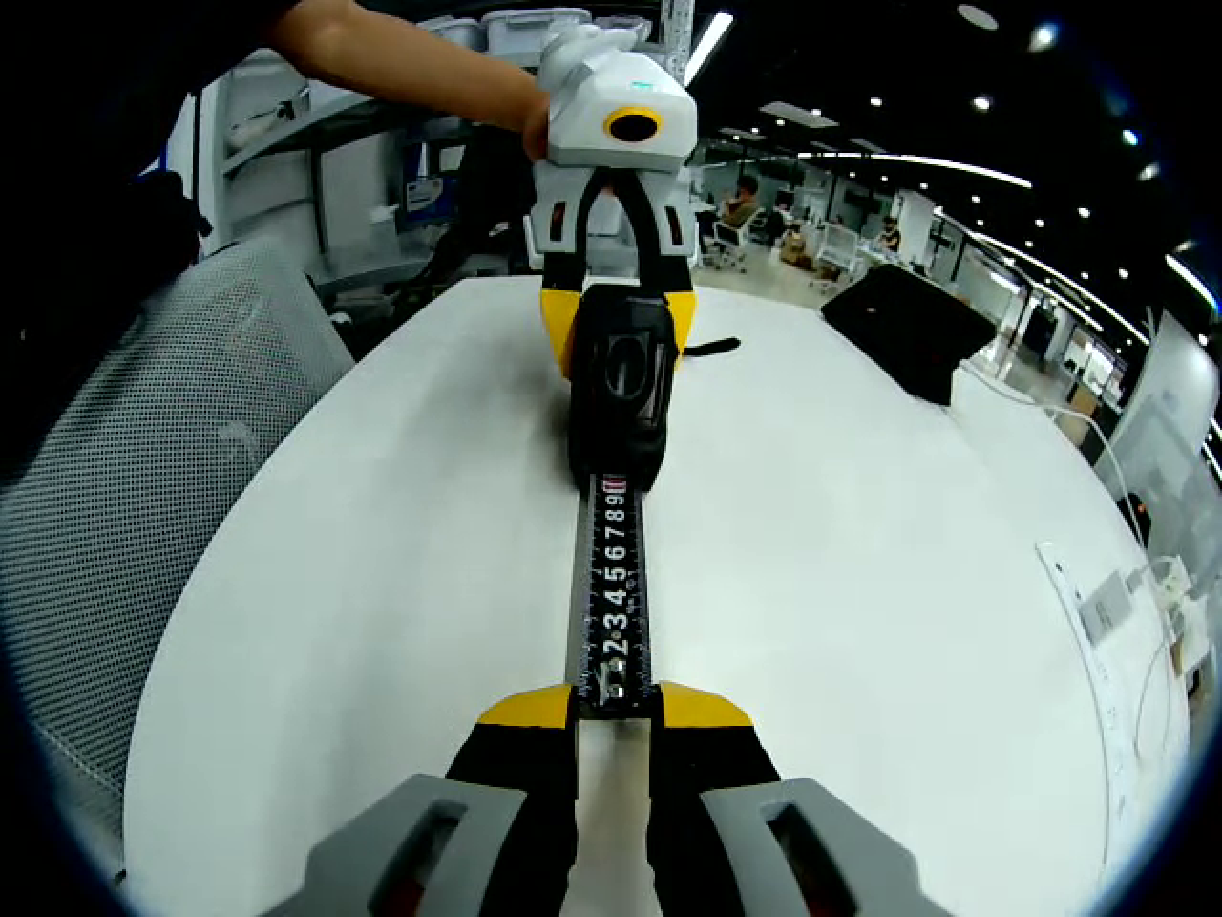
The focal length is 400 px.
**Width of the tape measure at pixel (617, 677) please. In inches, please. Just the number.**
0.8

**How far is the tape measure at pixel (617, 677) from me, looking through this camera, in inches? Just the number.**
4.6

